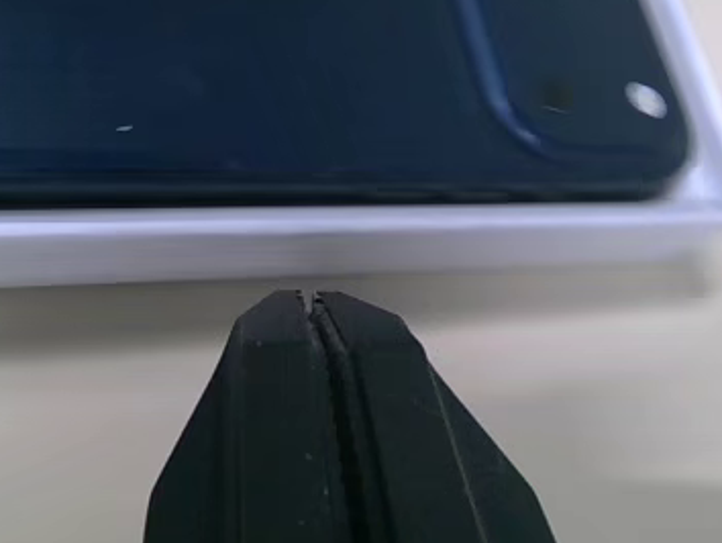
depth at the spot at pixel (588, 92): 0.146m
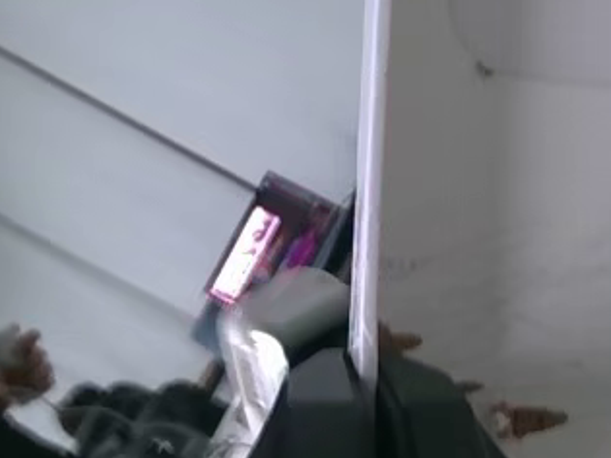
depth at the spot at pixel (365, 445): 0.073m
